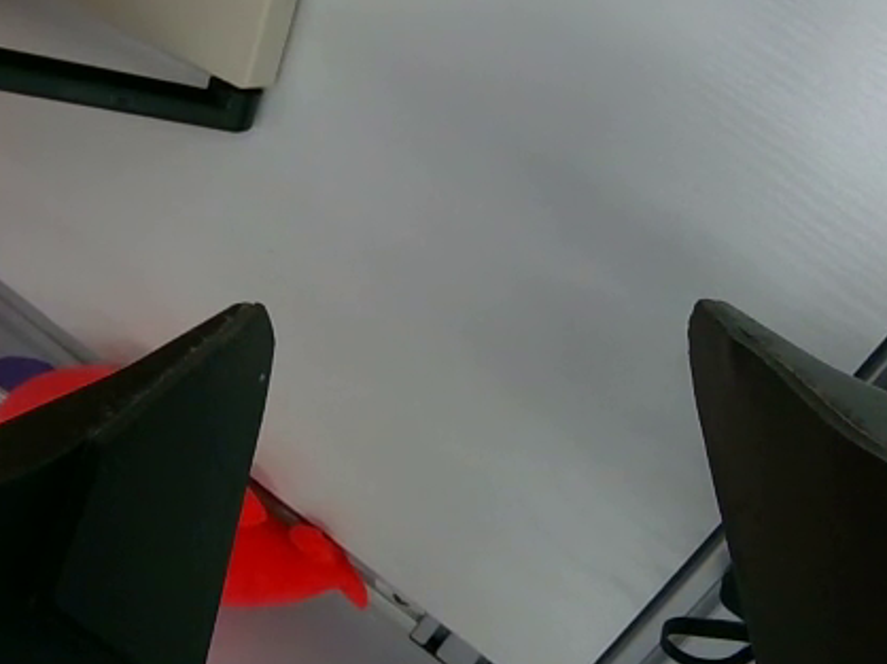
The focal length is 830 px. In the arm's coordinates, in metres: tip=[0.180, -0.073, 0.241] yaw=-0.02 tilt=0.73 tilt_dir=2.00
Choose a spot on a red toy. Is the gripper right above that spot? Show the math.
Red toy: at (283, 565)
Going straight down, the gripper lands at: (673, 149)
Gap right in the image ≈ -0.200 m
Gap up in the image ≈ -0.243 m
Image right, in the arm's axes = (cos(yaw), sin(yaw)) = (cos(-0.02), sin(-0.02)) = (1.000, -0.020)
Image up, in the arm's axes = (-sin(yaw), cos(yaw)) = (0.020, 1.000)
Move = gap right × image right + gap up × image up = -0.200 × (1.000, -0.020) + (-0.243) × (0.020, 1.000) = (-0.205, -0.239) m
Goal = tip + move = (0.180, -0.073) + (-0.205, -0.239) = (-0.025, -0.312) m
Length of the move = √((-0.205)² + (-0.239)²) = 0.315 m
Lined up (within 0.02 m)? 0.315 ≥ 0.02, so no
